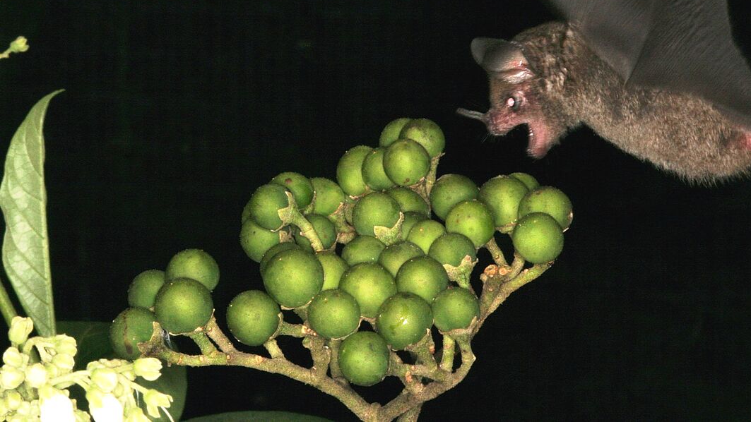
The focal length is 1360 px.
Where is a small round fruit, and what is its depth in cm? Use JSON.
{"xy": [293, 277], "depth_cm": 26.9}
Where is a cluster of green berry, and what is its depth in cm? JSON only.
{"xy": [360, 253], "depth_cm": 28.3}
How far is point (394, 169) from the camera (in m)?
0.290
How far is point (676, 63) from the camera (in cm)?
36.6
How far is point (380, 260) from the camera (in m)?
0.282
